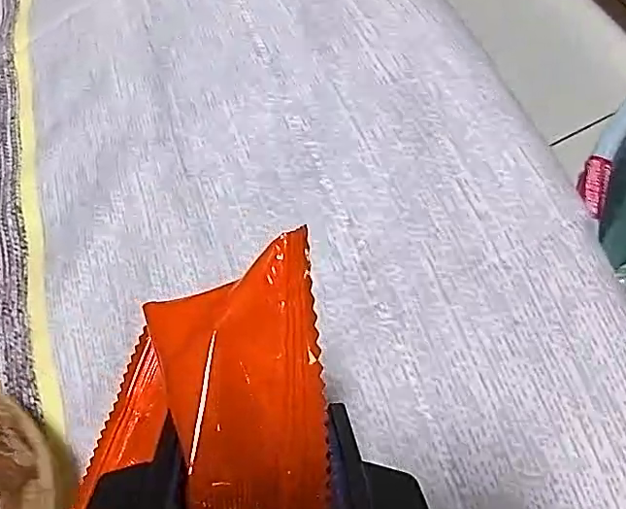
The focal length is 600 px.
> What's the distance from my viewpoint to the orange-red wrapper at (x=247, y=386)? If it isn't there, say N/A.
104mm.
> distance from camera to point (x=442, y=133)?
211mm.
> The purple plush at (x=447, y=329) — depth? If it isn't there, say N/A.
N/A
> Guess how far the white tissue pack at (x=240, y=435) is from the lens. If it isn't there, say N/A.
N/A
